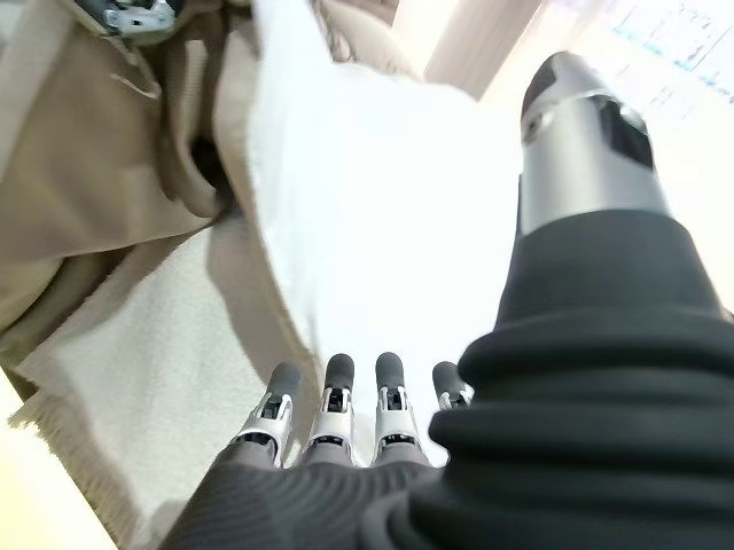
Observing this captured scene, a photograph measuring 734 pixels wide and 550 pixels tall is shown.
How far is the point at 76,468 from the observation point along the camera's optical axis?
316mm

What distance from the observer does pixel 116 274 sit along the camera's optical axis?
0.324 metres

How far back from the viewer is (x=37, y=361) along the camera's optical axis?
0.328 m

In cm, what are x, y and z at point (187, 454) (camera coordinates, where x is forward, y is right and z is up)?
(28.8, -14.2, -14.7)

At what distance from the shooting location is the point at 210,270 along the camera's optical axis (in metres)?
0.326

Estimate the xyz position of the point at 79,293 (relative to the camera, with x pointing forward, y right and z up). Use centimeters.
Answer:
(32.4, -25.9, -1.7)

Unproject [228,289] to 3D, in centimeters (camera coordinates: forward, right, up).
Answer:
(31.8, -12.0, -1.3)

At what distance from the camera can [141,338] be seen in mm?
311

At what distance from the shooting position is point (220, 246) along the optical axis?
0.331m

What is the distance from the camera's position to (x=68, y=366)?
1.049 ft

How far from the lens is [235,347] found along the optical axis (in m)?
0.304

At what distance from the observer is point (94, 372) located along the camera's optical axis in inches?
12.38

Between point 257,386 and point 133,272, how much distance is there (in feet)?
0.522

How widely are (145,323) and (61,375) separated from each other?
9.6 centimetres
